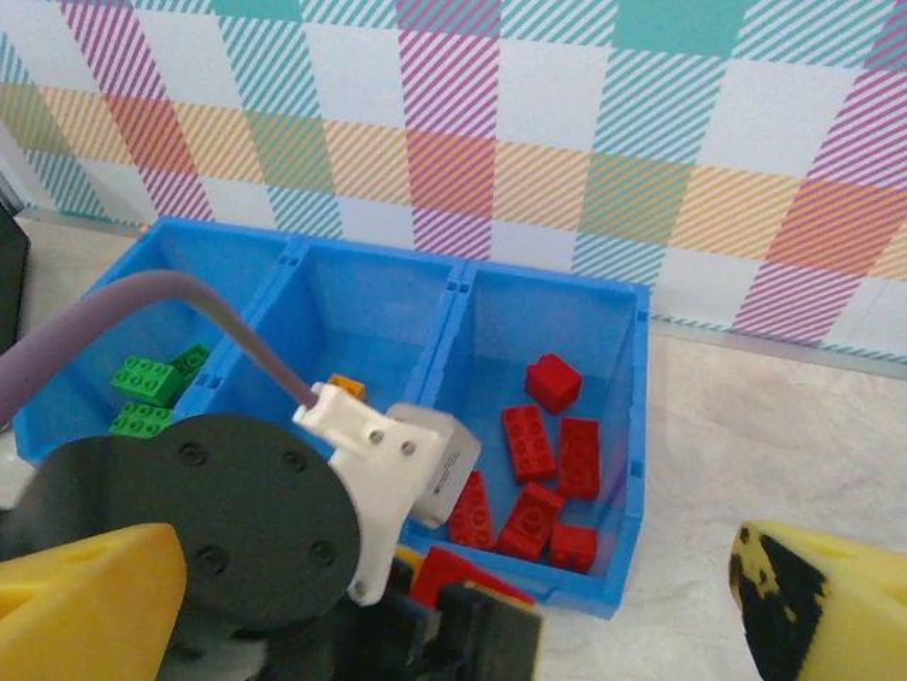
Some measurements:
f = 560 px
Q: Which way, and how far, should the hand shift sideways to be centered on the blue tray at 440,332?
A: Left 0.8 cm.
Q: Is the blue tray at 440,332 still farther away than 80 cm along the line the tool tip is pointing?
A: No.
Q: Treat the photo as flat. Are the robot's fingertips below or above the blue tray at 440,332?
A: Below.
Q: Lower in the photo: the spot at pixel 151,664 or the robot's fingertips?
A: The spot at pixel 151,664.
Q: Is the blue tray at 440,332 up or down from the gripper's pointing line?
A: Down.
